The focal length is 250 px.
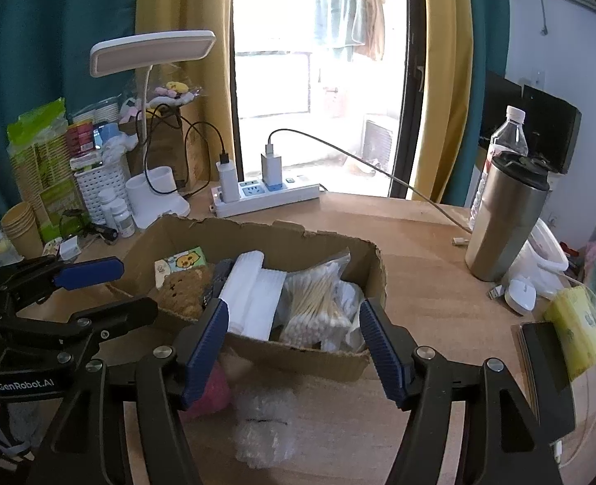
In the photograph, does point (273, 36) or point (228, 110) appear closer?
point (228, 110)

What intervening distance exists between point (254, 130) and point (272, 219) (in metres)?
1.769

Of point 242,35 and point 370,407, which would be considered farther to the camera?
point 242,35

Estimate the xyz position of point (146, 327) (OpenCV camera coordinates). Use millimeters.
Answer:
(-169, 97, 236)

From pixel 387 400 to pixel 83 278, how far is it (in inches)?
10.52

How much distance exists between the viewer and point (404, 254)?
33.6 cm

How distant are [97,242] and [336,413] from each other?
446 mm

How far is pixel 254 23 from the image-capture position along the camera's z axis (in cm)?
131.1

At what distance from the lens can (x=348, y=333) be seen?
185mm

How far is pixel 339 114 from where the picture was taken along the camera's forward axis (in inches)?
65.01

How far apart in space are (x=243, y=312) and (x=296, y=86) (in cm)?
187.1

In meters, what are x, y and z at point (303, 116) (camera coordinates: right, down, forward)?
(0.046, -0.962, 1.779)

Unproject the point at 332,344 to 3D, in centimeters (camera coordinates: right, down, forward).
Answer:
(2.8, 8.1, 19.0)

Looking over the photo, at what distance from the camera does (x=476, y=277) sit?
0.946 ft

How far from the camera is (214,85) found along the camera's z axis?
0.453 metres

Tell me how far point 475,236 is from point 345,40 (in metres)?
1.521

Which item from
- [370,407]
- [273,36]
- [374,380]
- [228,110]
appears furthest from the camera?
[273,36]

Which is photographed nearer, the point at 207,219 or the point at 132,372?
the point at 132,372

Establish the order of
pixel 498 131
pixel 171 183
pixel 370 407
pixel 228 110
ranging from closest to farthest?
pixel 370 407, pixel 498 131, pixel 171 183, pixel 228 110

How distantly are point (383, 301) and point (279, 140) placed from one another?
2.047 metres

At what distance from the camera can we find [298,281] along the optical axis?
241 millimetres

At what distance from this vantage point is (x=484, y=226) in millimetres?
259

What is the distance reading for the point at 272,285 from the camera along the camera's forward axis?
244 millimetres
